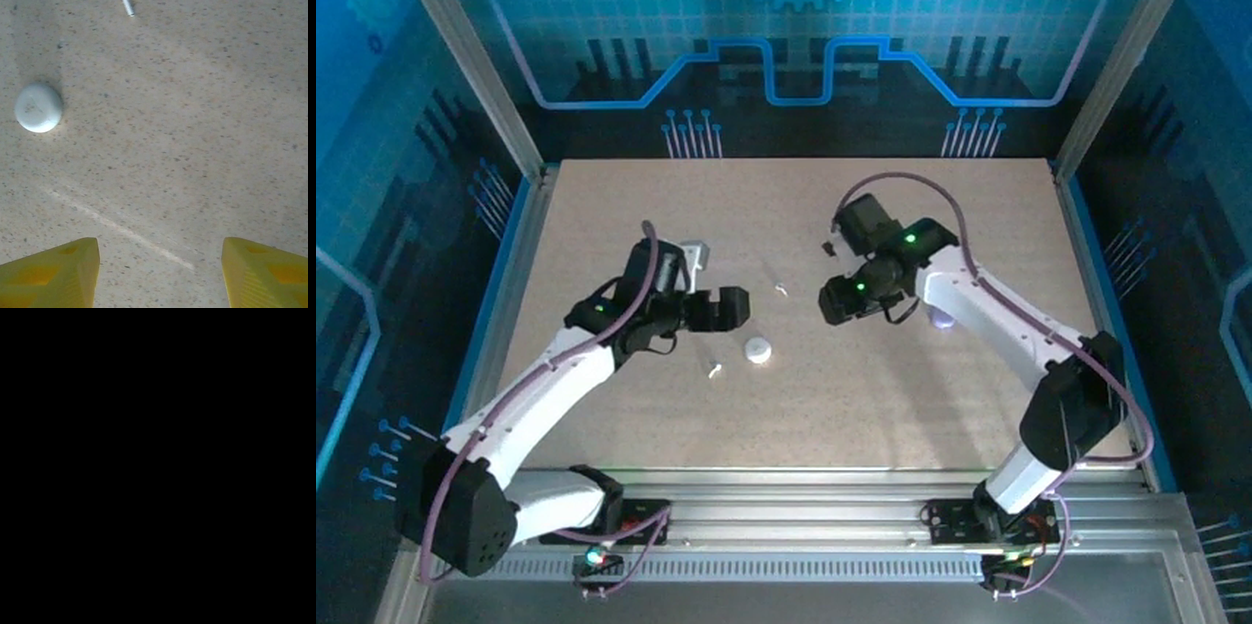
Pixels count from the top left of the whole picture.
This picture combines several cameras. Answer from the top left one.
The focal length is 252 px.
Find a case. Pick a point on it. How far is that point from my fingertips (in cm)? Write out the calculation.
Where the fingertips would meet: at (160, 250), depth ≈ 9.3 cm
Case: at (38, 106), depth ≈ 24.8 cm
Ahead = object depth - fingertip depth = 24.8 - 9.3 = 15.5 cm
Right of the fingertips ≈ -11.8 cm
Down from the fingertips ≈ -8.4 cm
Distance = √(ahead² + right² + down²) = √(15.5² + (-11.8)² + (-8.4)²) = 21.2 cm
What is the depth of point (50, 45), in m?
0.261
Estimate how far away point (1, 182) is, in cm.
28.8
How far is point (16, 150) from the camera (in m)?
0.281
